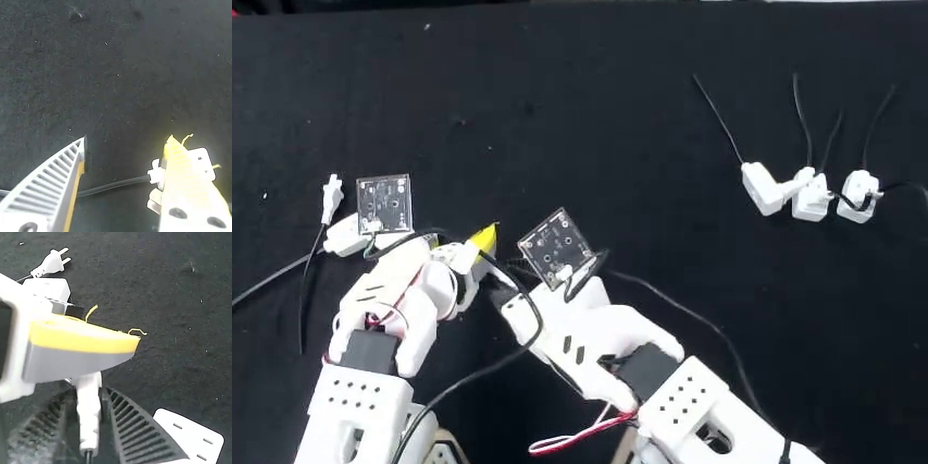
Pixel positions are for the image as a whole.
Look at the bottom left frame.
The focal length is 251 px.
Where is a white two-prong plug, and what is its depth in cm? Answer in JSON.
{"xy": [89, 410], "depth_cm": 11.6}
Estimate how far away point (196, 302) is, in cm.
26.7
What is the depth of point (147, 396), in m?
0.214
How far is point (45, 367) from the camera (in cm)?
10.2
